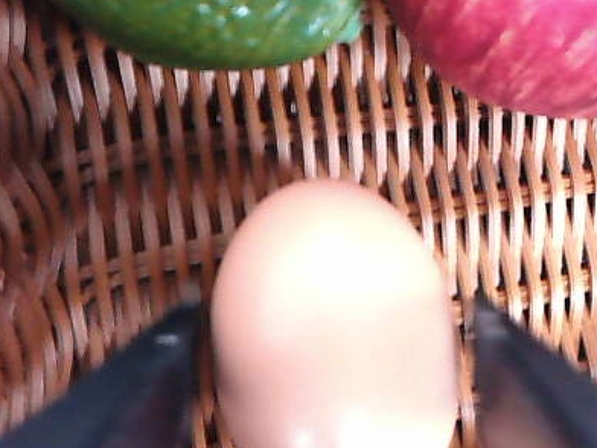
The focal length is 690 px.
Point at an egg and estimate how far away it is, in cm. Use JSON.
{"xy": [332, 326], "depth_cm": 10.9}
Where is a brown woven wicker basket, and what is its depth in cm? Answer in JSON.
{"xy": [41, 186], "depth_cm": 13.2}
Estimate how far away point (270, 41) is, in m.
0.110
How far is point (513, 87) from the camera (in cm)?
11.1
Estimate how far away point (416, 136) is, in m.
0.153
